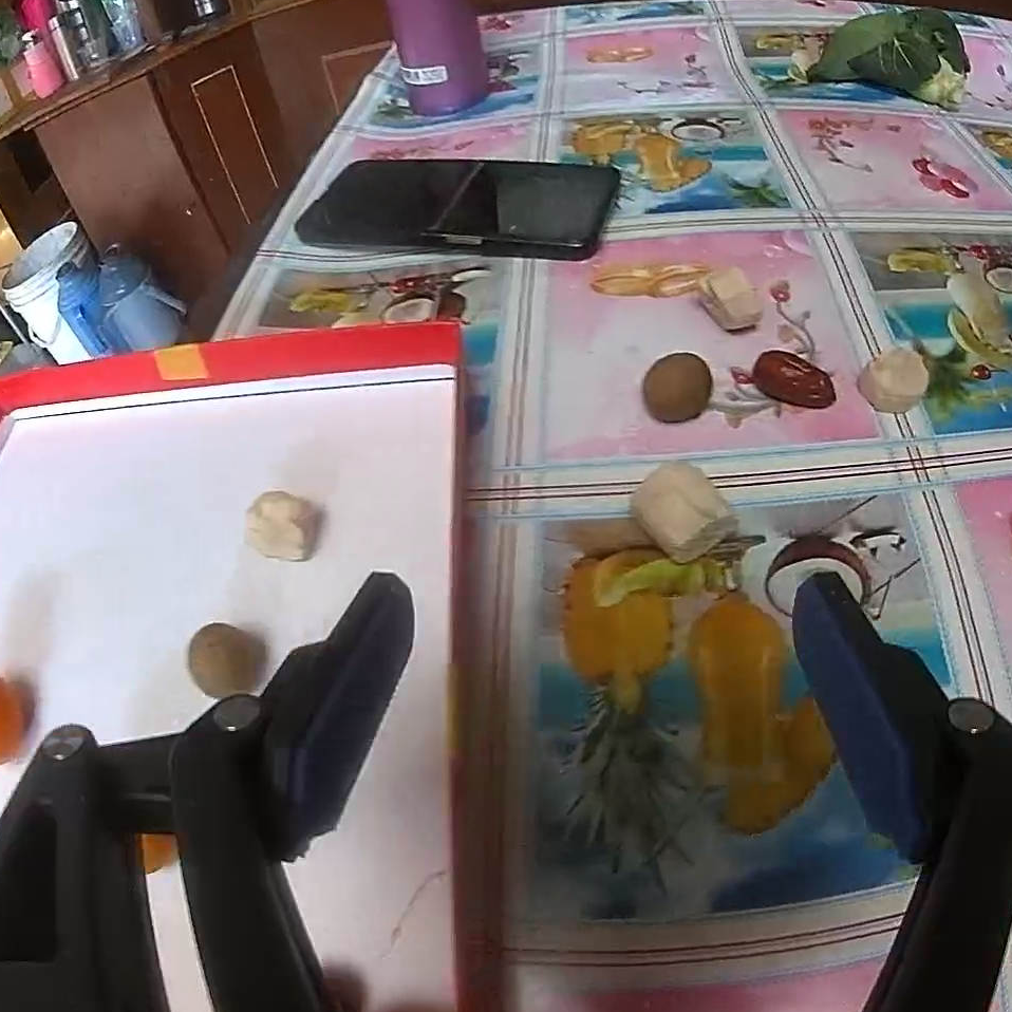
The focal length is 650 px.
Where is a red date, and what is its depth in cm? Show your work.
Pixel: (797, 381)
Opposite edges: (752, 367), (835, 394)
Apparent size = √((835 - 752)² + (394 - 367)²) = 87 px
True size ≈ 3.3 cm
Depth = focal length · true size / apparent size = 650 · 3.3 / 87 = 24.7 cm
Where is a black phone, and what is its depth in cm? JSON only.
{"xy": [458, 209], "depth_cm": 31.4}
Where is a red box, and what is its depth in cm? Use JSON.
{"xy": [231, 360], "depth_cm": 23.0}
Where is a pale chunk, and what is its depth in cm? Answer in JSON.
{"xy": [284, 526], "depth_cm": 18.7}
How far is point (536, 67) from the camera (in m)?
0.47
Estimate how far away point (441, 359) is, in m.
0.24
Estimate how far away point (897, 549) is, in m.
0.19
